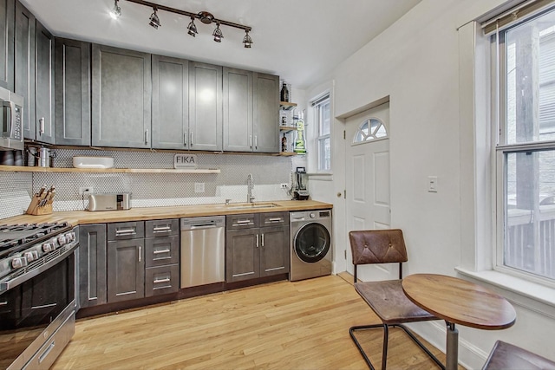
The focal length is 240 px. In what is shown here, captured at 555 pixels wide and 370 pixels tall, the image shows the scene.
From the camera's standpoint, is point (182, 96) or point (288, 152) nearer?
point (182, 96)

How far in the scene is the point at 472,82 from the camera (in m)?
1.59

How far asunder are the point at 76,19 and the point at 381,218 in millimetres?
3454

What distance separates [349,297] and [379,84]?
7.36 feet

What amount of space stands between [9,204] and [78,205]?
55 centimetres

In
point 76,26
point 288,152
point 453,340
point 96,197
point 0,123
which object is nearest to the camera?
point 453,340

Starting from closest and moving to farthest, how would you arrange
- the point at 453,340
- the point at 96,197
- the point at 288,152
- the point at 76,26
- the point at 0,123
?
the point at 453,340 → the point at 0,123 → the point at 76,26 → the point at 96,197 → the point at 288,152

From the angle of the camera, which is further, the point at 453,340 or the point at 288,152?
the point at 288,152

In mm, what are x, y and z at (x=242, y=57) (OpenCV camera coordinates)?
(-415, -1507, 2848)

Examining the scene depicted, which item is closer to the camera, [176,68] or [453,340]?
[453,340]

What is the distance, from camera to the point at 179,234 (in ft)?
8.29

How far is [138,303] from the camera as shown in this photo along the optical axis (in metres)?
2.45

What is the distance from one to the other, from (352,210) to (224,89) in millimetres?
2206

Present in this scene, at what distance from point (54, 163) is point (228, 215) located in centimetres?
197

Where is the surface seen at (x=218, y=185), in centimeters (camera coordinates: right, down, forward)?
(-81, 0, 334)

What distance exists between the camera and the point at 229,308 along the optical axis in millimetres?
2430

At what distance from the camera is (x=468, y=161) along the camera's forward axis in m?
1.62

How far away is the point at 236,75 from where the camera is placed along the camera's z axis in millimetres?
3078

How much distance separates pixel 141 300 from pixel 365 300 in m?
2.19

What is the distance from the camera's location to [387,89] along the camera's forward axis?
7.58 ft

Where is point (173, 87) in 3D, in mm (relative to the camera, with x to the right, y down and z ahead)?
(-1199, -1124, 2787)

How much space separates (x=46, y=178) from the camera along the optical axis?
262cm

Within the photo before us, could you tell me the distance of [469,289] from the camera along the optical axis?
52.6 inches
